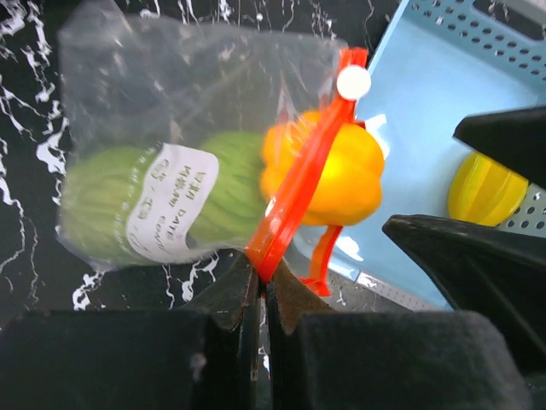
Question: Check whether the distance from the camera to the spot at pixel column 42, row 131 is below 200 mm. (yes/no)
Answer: no

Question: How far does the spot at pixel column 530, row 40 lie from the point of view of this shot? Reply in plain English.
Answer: That's 326 mm.

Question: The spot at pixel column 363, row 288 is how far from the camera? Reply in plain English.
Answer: About 354 mm from the camera.

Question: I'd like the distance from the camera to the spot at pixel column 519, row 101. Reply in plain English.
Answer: Around 372 mm.

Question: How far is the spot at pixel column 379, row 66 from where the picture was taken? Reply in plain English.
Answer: I'd say 360 mm.

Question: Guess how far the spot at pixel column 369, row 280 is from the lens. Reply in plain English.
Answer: Looks like 278 mm.

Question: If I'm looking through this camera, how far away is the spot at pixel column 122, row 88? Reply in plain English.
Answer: The camera is 348 mm from the spot at pixel column 122, row 88.

